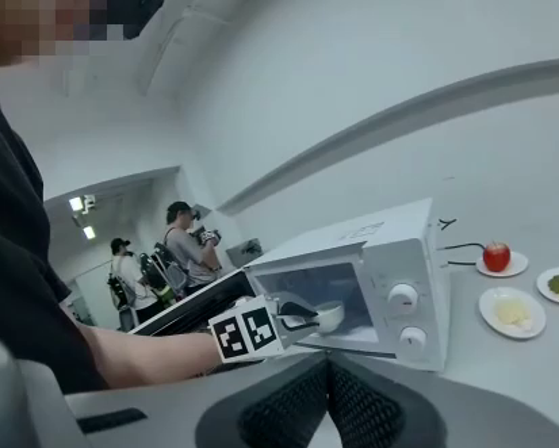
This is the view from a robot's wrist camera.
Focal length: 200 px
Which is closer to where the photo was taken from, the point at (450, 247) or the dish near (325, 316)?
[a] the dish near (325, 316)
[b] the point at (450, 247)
[a] the dish near (325, 316)
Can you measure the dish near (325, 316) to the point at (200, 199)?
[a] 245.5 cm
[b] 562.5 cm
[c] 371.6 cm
[a] 245.5 cm
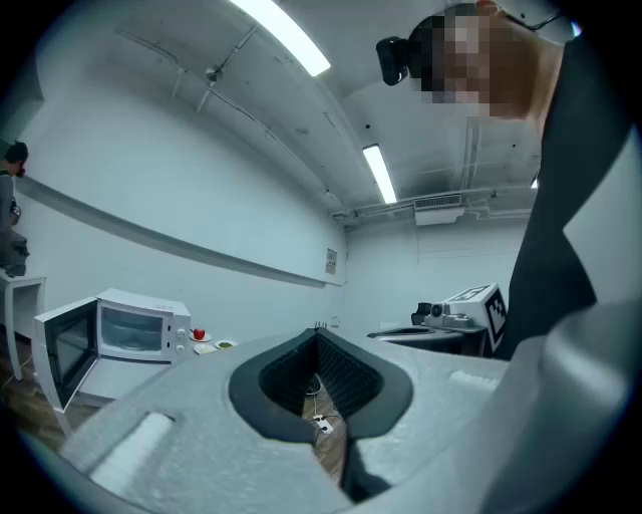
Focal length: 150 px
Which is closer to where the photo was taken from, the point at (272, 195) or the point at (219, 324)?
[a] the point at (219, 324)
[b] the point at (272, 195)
[a] the point at (219, 324)
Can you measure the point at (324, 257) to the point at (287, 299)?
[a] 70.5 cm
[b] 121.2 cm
[b] 121.2 cm
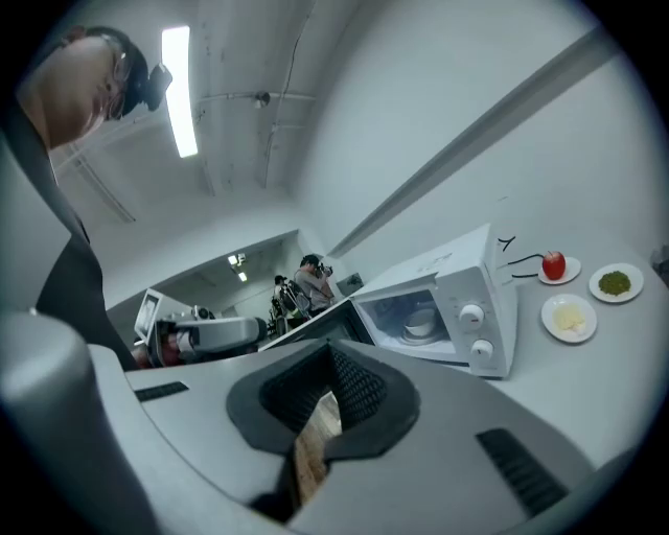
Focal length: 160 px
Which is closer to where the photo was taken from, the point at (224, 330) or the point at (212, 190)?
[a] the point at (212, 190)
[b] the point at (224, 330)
[b] the point at (224, 330)
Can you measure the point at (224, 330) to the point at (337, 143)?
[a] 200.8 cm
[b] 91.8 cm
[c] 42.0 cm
[a] 200.8 cm
